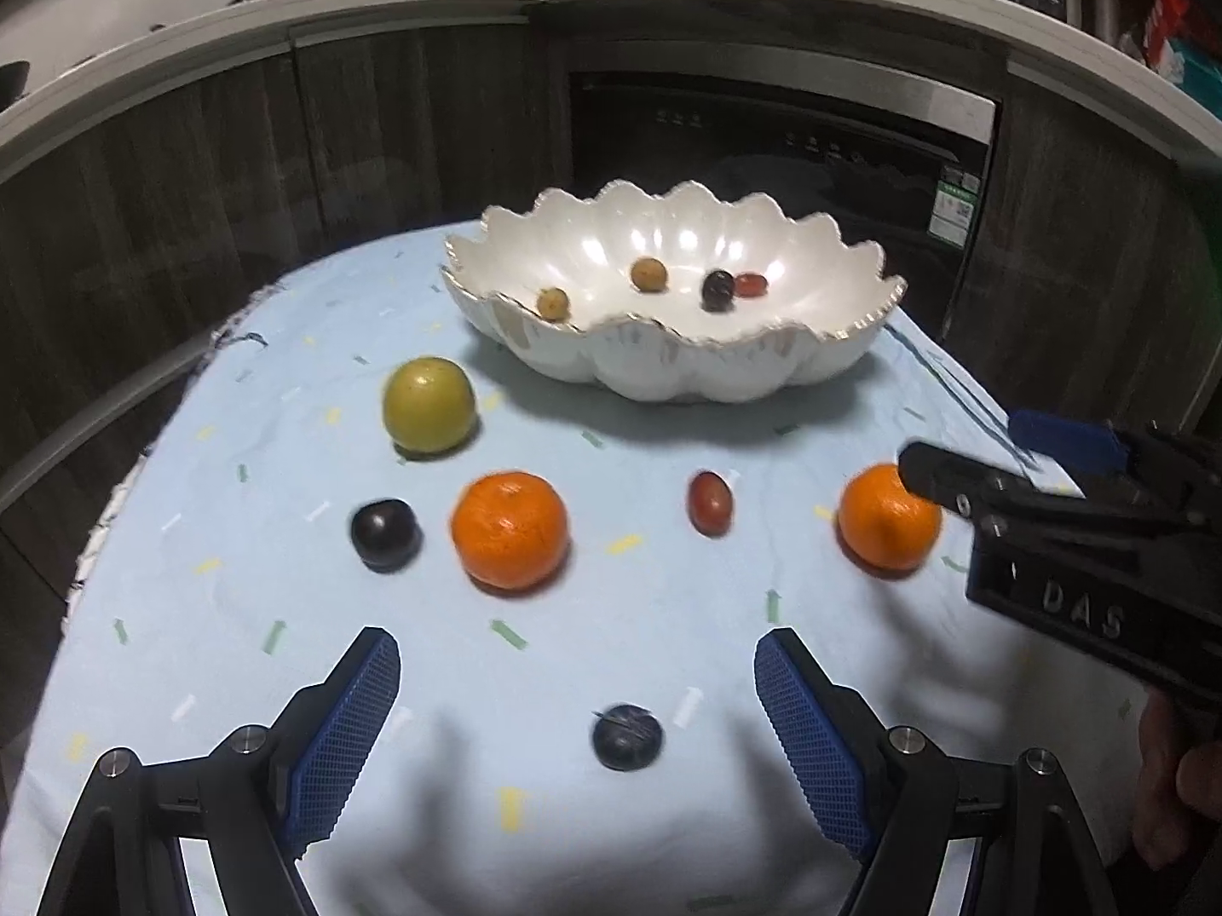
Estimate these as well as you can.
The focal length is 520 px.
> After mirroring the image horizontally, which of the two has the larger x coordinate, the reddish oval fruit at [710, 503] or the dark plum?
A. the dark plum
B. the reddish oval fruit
A. the dark plum
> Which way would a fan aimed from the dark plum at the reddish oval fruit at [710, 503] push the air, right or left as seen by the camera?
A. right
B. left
A. right
